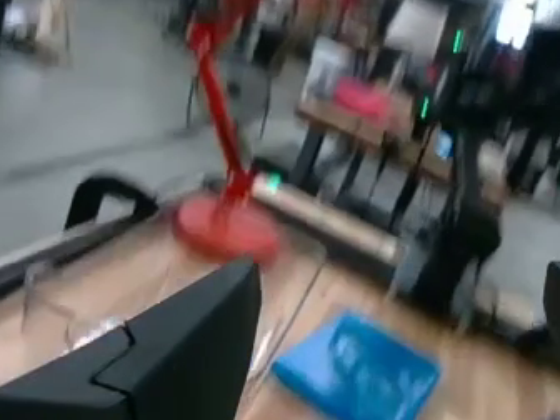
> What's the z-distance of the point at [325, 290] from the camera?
It's 71.1 cm away.
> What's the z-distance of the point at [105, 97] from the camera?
It's 393.7 cm away.
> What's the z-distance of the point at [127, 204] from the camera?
It's 70.2 cm away.
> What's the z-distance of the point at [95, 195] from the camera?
It's 69.6 cm away.
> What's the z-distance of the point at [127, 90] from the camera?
It's 421.7 cm away.
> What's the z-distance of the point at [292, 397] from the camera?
It's 50.8 cm away.
